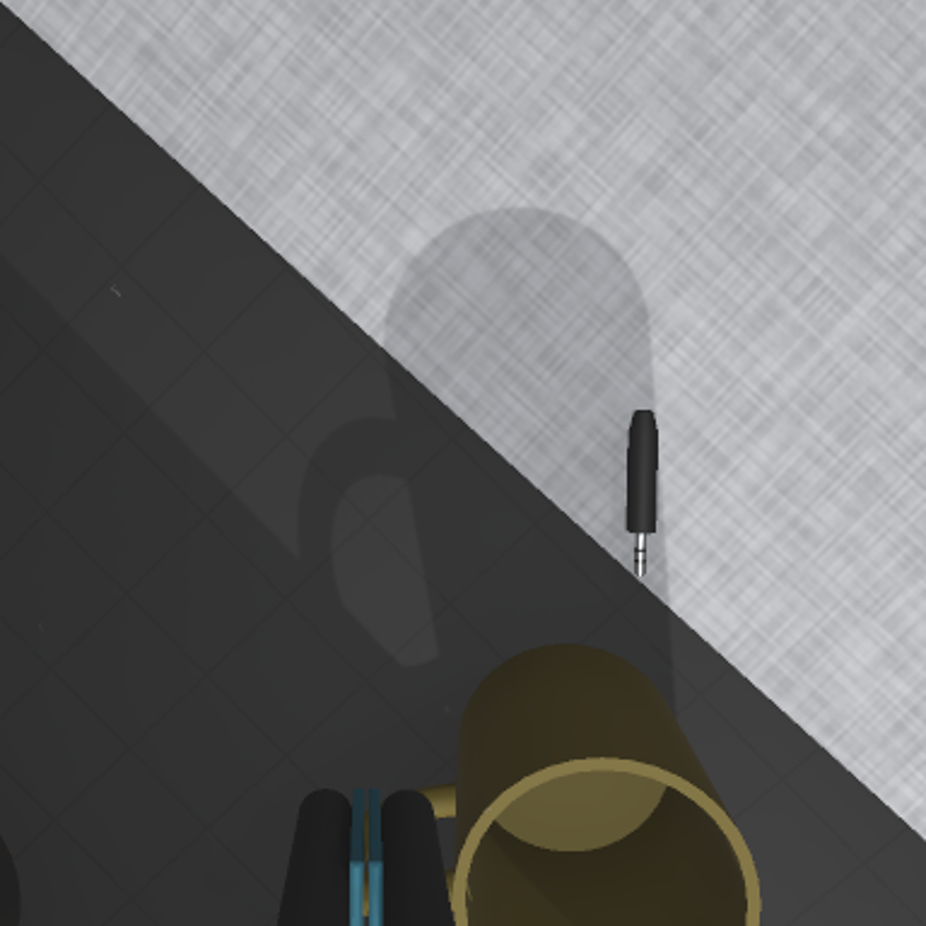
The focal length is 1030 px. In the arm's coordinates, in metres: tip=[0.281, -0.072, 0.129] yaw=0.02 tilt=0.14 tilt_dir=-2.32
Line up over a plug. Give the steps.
Plug: pixel (642, 483)
Spot straight below the gripper: (428, 539)
Gap right in the image ≈ 0.065 m
Gap up in the image ≈ 0.022 m
Image right, in the arm's axes = (cos(yaw), sin(yaw)) = (cos(0.02), sin(0.02)) = (1.000, 0.020)
Image up, in the arm's axes = (-sin(yaw), cos(yaw)) = (-0.020, 1.000)
Move = gap right · image right + gap up · image up = 0.065 · (1.000, 0.020) + 0.022 · (-0.020, 1.000) = (0.065, 0.023) m
Goal = tip + move = (0.281, -0.072) + (0.065, 0.023) = (0.346, -0.049) m
Distance to move = √(0.065² + 0.023²) = 0.069 m
Lined up before the move (within 0.02 m)? 0.069 ≥ 0.02, so no
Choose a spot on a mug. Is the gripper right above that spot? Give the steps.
Mug: pixel (584, 821)
Spot straight below the gripper: (428, 539)
Gap right in the image ≈ 0.053 m
Gap up in the image ≈ -0.090 m
Image right, in the arm's axes = (cos(yaw), sin(yaw)) = (cos(0.02), sin(0.02)) = (1.000, 0.020)
Image up, in the arm's axes = (-sin(yaw), cos(yaw)) = (-0.020, 1.000)
Move = gap right · image right + gap up · image up = 0.053 · (1.000, 0.020) + (-0.090) · (-0.020, 1.000) = (0.055, -0.089) m
Goal = tip + move = (0.281, -0.072) + (0.055, -0.089) = (0.336, -0.161) m
Distance to move = √(0.055² + (-0.089)²) = 0.105 m
Lined up (within 0.02 m)? 0.105 ≥ 0.02, so no
